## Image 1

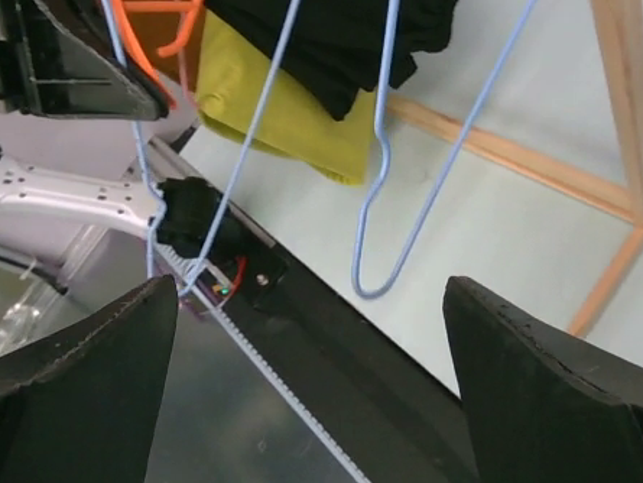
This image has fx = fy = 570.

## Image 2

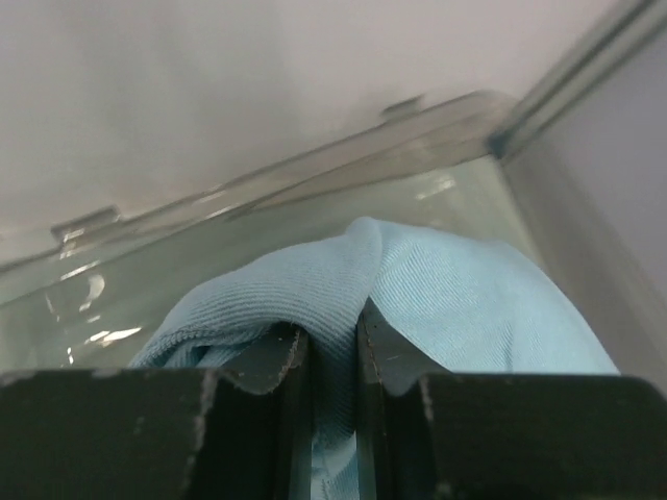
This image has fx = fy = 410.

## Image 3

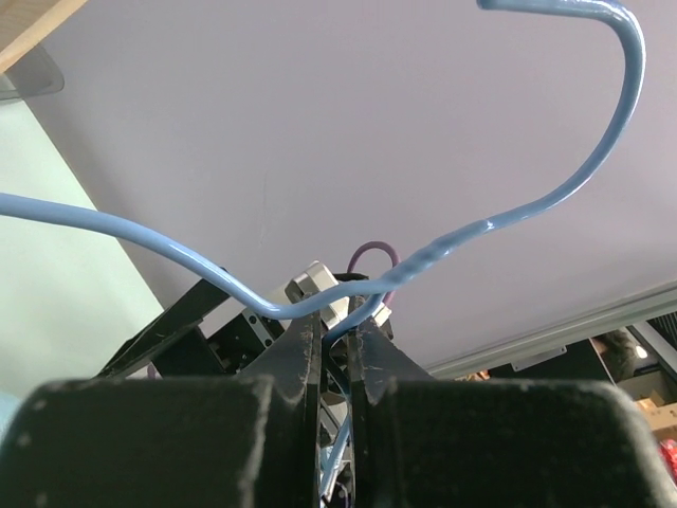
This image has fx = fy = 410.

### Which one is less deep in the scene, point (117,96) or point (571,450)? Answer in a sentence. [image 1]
It looks like point (571,450) is nearer.

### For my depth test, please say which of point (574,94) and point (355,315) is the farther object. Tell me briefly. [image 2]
Point (574,94), by depth.

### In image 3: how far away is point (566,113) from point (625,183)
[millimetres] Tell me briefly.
Roughly 136 millimeters.

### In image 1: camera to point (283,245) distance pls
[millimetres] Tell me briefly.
Maybe 752 millimeters.

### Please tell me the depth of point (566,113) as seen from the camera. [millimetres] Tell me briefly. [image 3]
Looks like 581 millimeters.

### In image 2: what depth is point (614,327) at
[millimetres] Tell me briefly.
352 millimeters from the camera.

